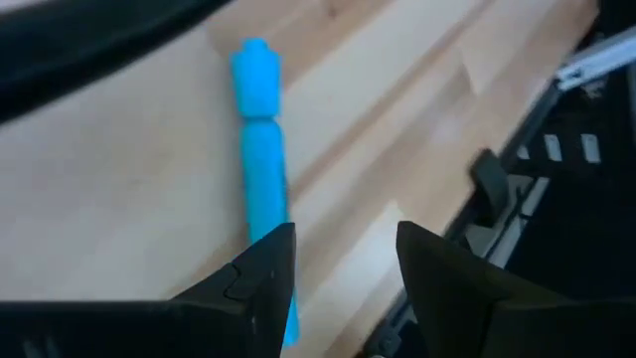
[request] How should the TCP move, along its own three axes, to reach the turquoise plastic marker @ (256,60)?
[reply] Left 3.4 cm, up 5.7 cm, forward 3.2 cm.
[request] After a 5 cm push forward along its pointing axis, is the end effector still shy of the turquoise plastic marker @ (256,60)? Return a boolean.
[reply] False
